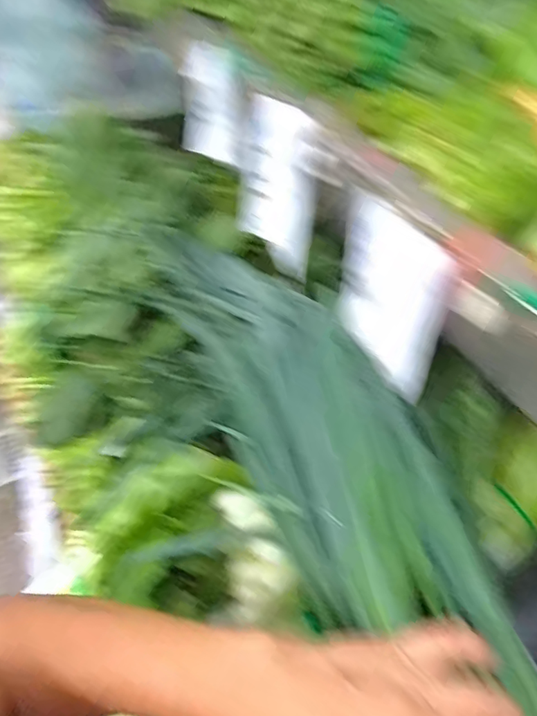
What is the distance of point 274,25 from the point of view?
564 mm

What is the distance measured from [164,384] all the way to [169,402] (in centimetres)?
2.1

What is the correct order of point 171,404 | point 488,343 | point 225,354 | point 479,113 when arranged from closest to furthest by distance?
point 488,343 → point 479,113 → point 225,354 → point 171,404

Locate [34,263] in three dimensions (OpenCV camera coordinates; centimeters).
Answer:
(-35.1, -14.2, 78.6)

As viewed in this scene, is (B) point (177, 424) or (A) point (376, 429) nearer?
(A) point (376, 429)

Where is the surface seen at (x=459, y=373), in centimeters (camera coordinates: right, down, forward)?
(18.8, 1.5, 51.1)

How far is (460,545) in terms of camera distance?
36.1 cm

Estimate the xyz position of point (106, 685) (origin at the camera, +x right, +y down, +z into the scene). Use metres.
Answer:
(-0.089, 0.180, 0.285)

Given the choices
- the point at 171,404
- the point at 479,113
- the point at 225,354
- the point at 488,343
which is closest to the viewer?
the point at 488,343

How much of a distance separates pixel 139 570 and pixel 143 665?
121mm

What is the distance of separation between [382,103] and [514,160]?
0.156 meters

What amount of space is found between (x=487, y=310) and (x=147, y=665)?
0.980 ft

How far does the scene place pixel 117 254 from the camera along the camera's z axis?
0.605 m

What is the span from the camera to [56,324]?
1.950 feet

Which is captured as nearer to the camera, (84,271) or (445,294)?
(445,294)

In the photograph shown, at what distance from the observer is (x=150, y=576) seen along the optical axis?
0.407 metres

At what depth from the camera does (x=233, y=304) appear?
0.535 meters

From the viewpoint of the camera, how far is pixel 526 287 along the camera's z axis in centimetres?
31.1

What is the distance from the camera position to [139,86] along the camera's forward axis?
1289 millimetres

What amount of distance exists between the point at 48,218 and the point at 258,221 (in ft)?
1.301

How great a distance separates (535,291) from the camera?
30.8cm

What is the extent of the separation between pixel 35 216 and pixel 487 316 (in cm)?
69.0

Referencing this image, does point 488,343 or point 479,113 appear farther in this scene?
point 479,113
